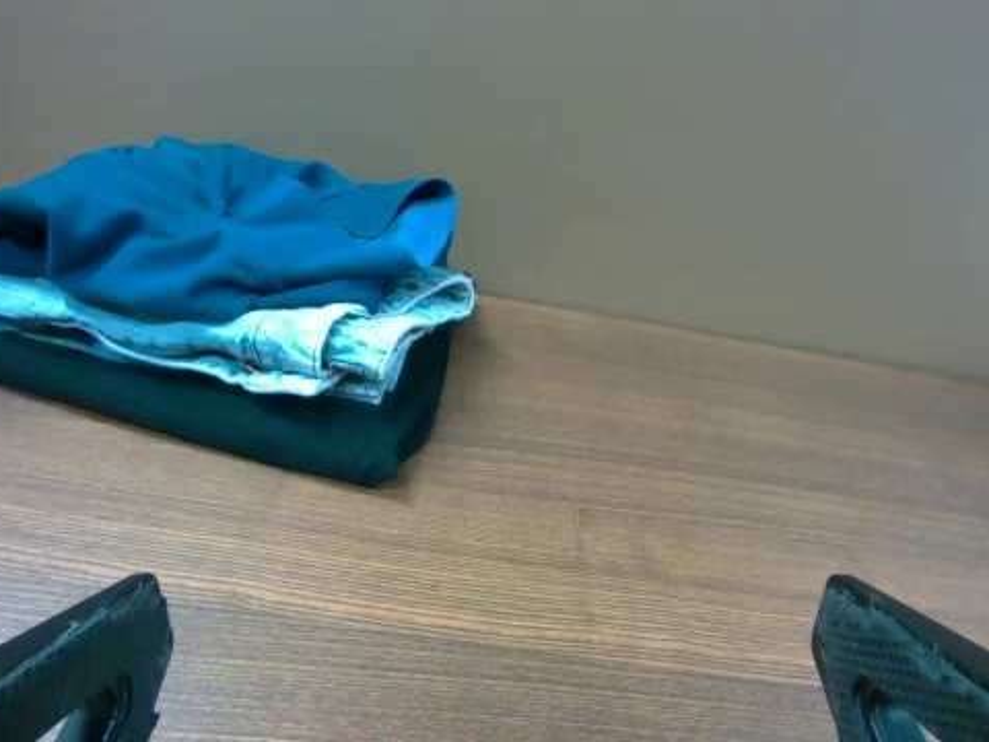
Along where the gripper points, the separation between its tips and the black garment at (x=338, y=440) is 24.4 centimeters.
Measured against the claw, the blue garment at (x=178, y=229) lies left.
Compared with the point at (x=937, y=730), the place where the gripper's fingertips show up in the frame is higher.
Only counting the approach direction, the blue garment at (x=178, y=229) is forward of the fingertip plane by 30.9 centimeters.
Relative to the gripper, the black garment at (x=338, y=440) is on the left.
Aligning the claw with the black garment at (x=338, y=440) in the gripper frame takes 8.8 centimeters left and 12.3 centimeters down.
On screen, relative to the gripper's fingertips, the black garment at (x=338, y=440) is higher.
